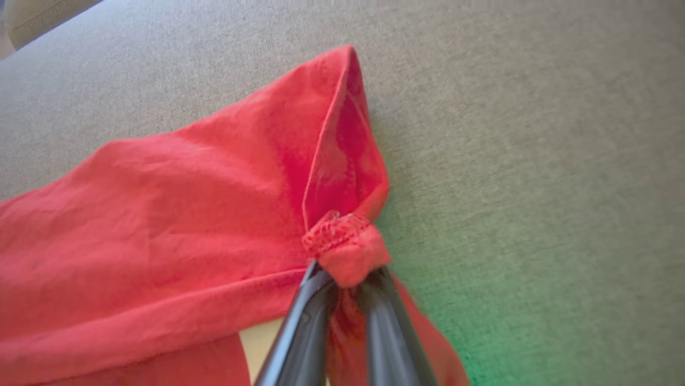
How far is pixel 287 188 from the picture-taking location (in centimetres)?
10.2

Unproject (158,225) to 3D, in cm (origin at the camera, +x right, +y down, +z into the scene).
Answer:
(-7.7, 1.4, 11.1)

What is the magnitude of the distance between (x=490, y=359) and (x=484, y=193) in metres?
0.059

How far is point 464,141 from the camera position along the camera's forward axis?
0.114 meters

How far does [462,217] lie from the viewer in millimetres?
105

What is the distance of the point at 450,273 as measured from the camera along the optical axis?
100mm

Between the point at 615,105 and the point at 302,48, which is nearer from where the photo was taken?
the point at 615,105

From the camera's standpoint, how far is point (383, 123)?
125 mm

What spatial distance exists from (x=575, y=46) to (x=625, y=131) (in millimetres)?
46

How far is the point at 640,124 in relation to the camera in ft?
0.335

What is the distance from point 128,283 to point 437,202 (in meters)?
0.127

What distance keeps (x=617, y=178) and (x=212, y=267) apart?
0.519ft

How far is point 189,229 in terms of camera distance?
106 millimetres

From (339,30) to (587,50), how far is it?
12.1 centimetres

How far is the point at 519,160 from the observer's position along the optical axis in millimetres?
107

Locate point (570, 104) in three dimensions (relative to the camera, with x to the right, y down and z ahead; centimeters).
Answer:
(9.7, -3.7, 11.0)

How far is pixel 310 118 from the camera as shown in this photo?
0.103m

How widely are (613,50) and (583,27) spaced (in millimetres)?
17

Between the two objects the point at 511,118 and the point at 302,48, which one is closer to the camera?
the point at 511,118

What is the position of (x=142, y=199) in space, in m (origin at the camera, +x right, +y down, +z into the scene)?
(-0.087, 0.003, 0.114)
